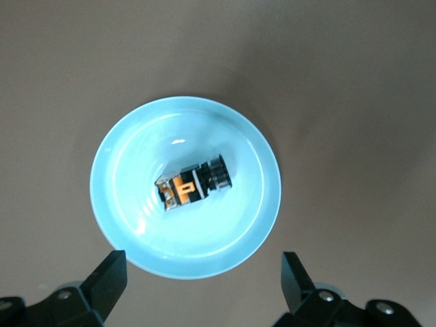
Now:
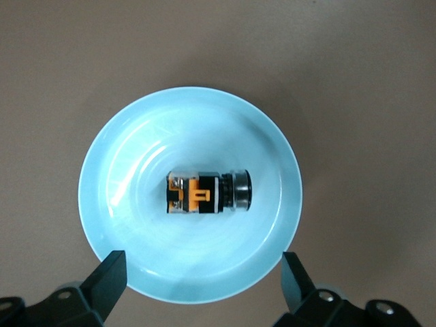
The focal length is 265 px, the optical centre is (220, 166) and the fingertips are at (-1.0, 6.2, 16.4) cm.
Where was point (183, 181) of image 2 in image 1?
[169, 182]
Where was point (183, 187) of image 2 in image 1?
[170, 186]
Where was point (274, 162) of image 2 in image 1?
[244, 138]
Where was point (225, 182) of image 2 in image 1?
[204, 171]
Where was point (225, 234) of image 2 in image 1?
[222, 213]
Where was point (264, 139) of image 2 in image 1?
[231, 123]
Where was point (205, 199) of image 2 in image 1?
[191, 190]
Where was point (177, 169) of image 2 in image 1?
[166, 171]
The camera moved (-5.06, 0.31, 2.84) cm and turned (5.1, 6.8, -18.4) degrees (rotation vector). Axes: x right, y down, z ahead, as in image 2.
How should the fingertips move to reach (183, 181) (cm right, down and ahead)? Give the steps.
In image 1: (169, 182)
Lens distortion: small
Corrected for the turn = (169, 182) rotated by (-5.1, -6.8, 18.4) degrees = (129, 184)
Disparity in x = 129 - 183 = -54 px
Pixels from centre = 129 - 220 = -91 px
Depth = (focal length * move right - pixels from centre * move ahead) / disparity = (265 * (-5.06) - (-91) * 2.84) / (-54) = (-1340.9 - (-258.44)) / (-54) = -1082.46 / (-54) = 20.0 cm
Right of the camera = (x - centre x) * depth / focal length = (183 - 220) * 20.0 / 265 = -2.8 cm
Down from the camera = (y - centre y) * depth / focal length = (181 - 166) * 20.0 / 265 = 1.1 cm
From the fingertips = (right, down, depth) - fingertips = (-2.8, 1.1, 20.0) - (-1.0, 6.2, 16.4) = (-1.8, -5.1, 3.6) cm
Between the fingers? no
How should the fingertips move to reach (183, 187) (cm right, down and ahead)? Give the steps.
In image 1: (170, 186)
Lens distortion: small
Corrected for the turn = (170, 186) rotated by (-5.1, -6.8, 18.4) degrees = (129, 188)
Disparity in x = 129 - 183 = -54 px
Pixels from centre = 129 - 220 = -91 px
Depth = (focal length * move right - pixels from centre * move ahead) / disparity = (265 * (-5.06) - (-91) * 2.84) / (-54) = (-1340.9 - (-258.44)) / (-54) = -1082.46 / (-54) = 20.0 cm
Right of the camera = (x - centre x) * depth / focal length = (183 - 220) * 20.0 / 265 = -2.8 cm
Down from the camera = (y - centre y) * depth / focal length = (187 - 166) * 20.0 / 265 = 1.6 cm
From the fingertips = (right, down, depth) - fingertips = (-2.8, 1.6, 20.0) - (-1.0, 6.2, 16.4) = (-1.8, -4.6, 3.6) cm
Between the fingers? no
